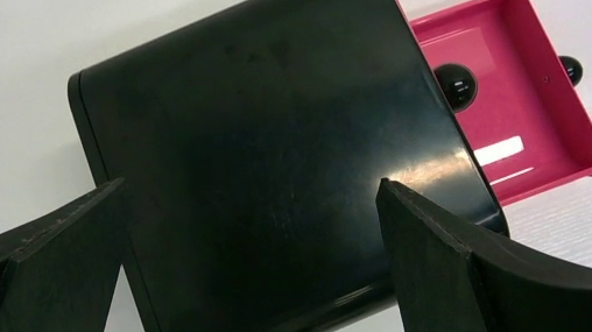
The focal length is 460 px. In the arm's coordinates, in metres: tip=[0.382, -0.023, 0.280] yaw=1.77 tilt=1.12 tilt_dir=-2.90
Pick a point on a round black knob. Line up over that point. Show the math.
Round black knob: at (457, 79)
Going straight down, the gripper lands at: (277, 210)
Offset right in the image ≈ 0.103 m
Offset up in the image ≈ 0.073 m
Image right, in the arm's axes = (cos(yaw), sin(yaw)) = (cos(1.77), sin(1.77)) = (-0.198, 0.980)
Image up, in the arm's axes = (-sin(yaw), cos(yaw)) = (-0.980, -0.198)
Move = offset right × image right + offset up × image up = 0.103 × (-0.198, 0.980) + 0.073 × (-0.980, -0.198) = (-0.092, 0.086) m
Goal = tip + move = (0.382, -0.023) + (-0.092, 0.086) = (0.290, 0.063) m
Distance to move = √((-0.092)² + 0.086²) = 0.126 m
Lined up already (within 0.02 m)? 0.126 ≥ 0.02, so no
